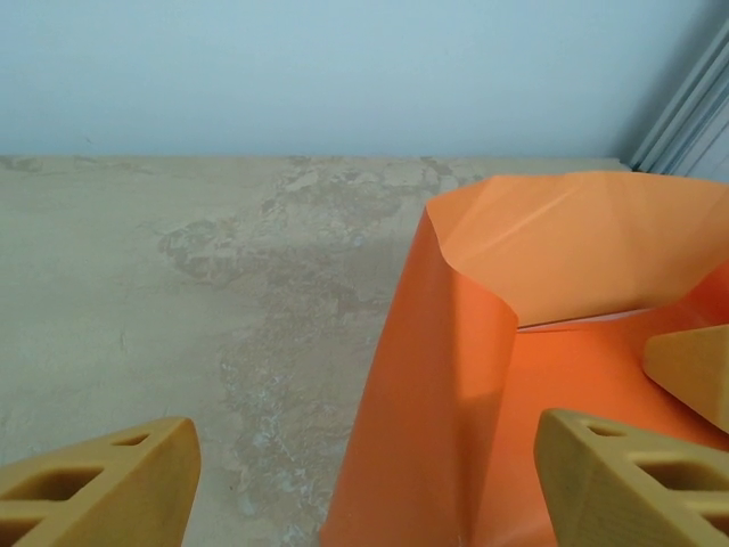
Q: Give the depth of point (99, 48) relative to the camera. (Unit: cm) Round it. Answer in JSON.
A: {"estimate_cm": 43}
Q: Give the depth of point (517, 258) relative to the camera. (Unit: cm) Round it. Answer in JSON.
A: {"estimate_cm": 15}
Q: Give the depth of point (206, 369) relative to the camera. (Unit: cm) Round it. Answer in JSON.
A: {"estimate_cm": 30}
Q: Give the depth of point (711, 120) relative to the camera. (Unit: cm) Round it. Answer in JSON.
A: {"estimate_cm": 64}
